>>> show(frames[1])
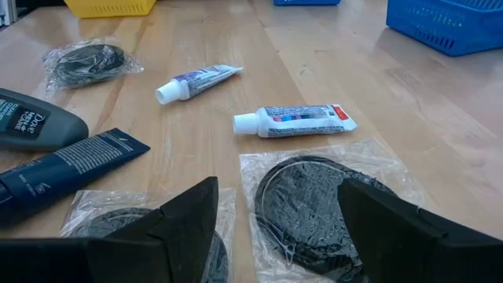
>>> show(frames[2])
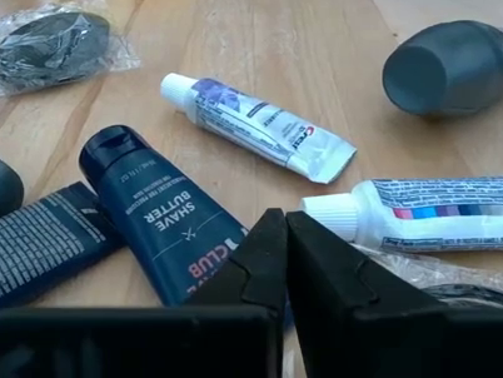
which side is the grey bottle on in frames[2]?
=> Right.
